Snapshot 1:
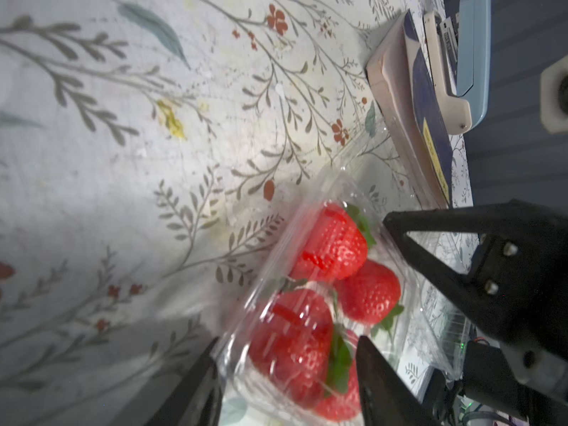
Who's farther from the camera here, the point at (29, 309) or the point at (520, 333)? the point at (520, 333)
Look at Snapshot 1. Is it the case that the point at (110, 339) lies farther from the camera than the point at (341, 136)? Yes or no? no
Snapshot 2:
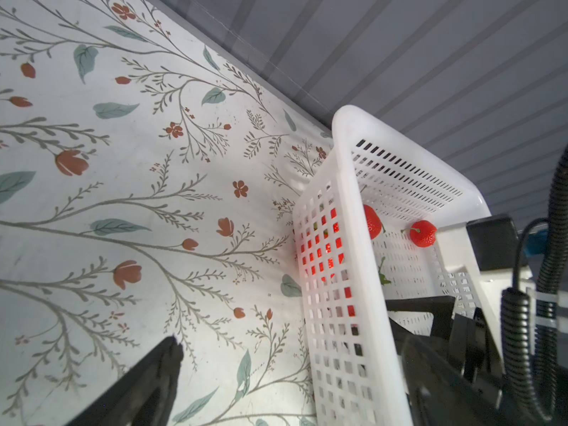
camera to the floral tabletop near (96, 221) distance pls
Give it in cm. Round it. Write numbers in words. fifteen centimetres
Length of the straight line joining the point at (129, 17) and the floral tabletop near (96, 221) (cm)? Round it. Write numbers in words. eighteen centimetres
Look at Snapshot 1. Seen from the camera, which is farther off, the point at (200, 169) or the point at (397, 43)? the point at (397, 43)
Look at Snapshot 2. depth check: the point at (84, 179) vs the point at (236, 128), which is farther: the point at (236, 128)
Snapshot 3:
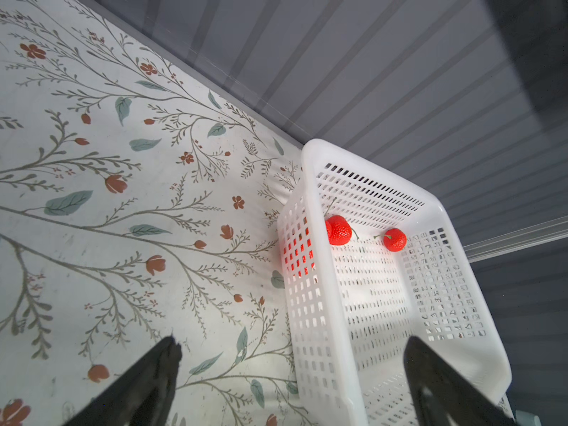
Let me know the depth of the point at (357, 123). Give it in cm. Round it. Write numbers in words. forty-one centimetres
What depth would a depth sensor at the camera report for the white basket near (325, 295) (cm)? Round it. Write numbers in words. seventeen centimetres
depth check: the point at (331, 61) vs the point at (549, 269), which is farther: the point at (549, 269)
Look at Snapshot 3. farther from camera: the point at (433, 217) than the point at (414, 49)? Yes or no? yes
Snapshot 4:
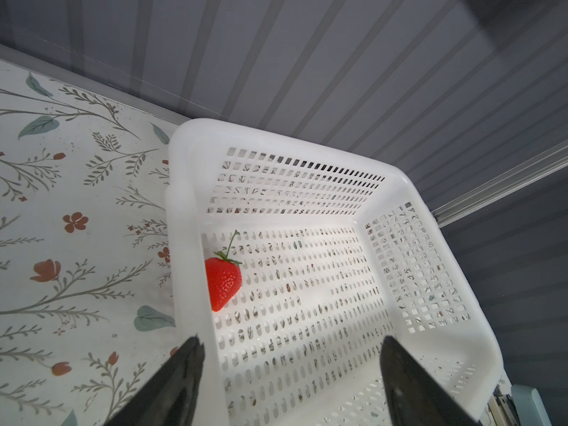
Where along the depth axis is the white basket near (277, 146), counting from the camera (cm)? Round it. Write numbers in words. twenty-three centimetres
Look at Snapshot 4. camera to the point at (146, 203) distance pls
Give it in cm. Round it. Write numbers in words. twenty-four centimetres
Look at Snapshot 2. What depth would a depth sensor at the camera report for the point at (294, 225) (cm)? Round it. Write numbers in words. twenty-four centimetres
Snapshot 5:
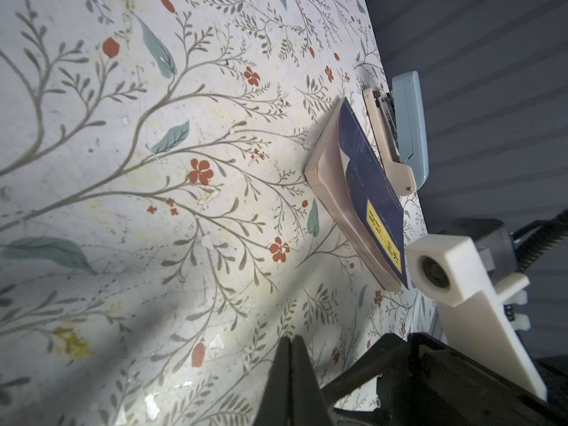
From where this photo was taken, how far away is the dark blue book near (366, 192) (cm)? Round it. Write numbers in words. twenty-six centimetres
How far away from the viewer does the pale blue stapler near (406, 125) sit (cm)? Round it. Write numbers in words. thirty-one centimetres
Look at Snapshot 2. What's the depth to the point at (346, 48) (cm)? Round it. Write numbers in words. twenty-nine centimetres
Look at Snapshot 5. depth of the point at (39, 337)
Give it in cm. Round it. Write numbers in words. nine centimetres
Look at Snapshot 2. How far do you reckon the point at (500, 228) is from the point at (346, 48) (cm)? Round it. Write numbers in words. twenty-five centimetres
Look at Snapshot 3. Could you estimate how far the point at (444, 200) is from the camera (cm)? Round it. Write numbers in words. fifty-six centimetres
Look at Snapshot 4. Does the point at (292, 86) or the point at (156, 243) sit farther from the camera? the point at (292, 86)
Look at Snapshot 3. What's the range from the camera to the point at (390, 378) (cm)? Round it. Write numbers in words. thirty-two centimetres
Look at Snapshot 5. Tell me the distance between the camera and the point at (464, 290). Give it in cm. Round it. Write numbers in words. eleven centimetres
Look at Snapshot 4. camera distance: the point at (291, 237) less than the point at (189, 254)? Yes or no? no
